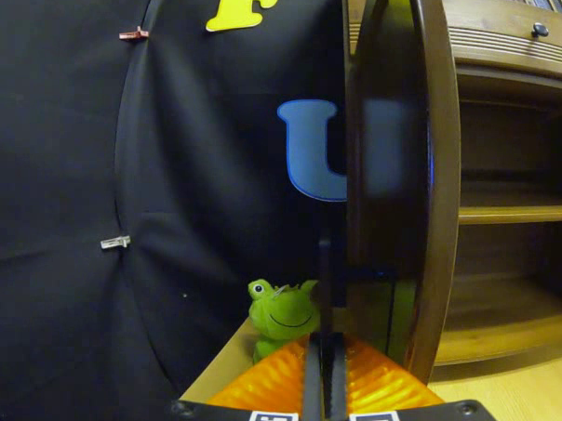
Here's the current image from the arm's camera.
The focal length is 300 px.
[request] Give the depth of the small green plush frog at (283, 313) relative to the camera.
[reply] 50.0cm
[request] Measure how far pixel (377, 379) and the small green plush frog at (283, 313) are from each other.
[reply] 43.8cm
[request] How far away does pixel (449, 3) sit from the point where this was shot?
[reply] 27.1cm
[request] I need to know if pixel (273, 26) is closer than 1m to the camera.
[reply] Yes
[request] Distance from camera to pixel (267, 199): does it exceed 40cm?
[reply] Yes
